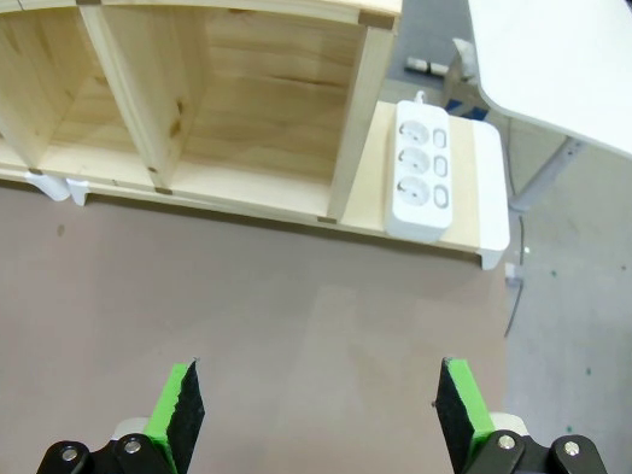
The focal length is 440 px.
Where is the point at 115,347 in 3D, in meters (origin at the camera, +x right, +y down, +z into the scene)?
(-0.233, 0.128, 0.460)

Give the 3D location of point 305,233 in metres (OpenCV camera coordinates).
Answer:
(-0.013, -0.005, 0.540)

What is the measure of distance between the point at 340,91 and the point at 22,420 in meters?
0.57

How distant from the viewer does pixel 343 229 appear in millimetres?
501

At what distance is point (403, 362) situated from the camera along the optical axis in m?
0.48

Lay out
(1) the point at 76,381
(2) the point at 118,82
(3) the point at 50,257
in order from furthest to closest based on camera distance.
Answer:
(3) the point at 50,257, (1) the point at 76,381, (2) the point at 118,82

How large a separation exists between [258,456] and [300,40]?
0.47m

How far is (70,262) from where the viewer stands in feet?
1.63

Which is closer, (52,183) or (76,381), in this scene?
(76,381)

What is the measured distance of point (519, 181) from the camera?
1715mm

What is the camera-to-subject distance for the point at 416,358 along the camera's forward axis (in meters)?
0.49

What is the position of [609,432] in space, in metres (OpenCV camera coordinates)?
(1.145, 0.744, 1.304)

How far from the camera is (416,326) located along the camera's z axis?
1.651 ft

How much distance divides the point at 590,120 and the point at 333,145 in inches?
21.79

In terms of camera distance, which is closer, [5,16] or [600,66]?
[5,16]

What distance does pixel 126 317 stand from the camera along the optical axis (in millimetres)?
476

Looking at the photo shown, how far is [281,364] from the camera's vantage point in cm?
47.2

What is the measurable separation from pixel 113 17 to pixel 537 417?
1.62 meters

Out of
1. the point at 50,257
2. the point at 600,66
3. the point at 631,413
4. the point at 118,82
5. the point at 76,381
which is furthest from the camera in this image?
the point at 631,413

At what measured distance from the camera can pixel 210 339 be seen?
18.74 inches

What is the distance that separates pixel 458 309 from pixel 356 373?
152 mm

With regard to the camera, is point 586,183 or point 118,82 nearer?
point 118,82

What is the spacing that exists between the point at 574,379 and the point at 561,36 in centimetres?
121.6
